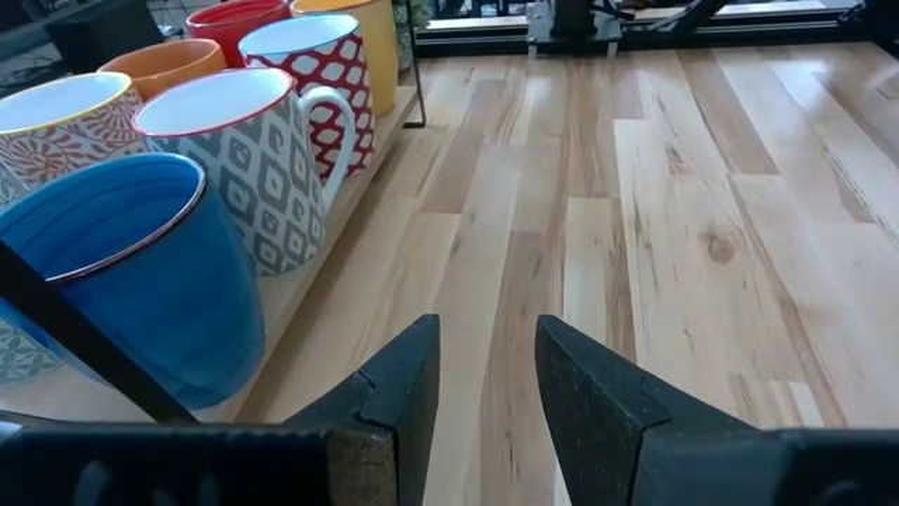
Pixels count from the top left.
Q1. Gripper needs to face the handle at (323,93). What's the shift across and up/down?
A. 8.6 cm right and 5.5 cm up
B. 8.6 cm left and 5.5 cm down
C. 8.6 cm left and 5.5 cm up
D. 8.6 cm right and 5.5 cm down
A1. C

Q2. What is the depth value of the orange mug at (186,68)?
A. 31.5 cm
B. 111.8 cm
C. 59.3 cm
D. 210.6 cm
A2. A

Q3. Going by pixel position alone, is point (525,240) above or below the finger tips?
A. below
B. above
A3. B

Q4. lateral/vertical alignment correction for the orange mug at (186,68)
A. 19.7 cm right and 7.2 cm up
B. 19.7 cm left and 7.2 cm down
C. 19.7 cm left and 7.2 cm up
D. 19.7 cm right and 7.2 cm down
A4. C

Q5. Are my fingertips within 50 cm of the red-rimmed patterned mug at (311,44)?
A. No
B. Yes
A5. B

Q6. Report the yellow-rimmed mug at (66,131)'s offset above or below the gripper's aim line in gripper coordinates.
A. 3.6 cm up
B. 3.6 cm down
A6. A

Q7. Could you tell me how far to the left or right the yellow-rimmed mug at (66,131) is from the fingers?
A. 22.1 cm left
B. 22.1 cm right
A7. A

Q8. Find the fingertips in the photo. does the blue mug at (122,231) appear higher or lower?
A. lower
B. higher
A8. B

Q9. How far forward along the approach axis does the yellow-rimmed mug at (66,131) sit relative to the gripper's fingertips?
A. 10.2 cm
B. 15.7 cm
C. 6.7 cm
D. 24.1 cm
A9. B

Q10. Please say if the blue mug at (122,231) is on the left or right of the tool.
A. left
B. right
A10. A

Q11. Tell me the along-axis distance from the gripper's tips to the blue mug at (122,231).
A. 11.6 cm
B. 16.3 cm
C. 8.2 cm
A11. A

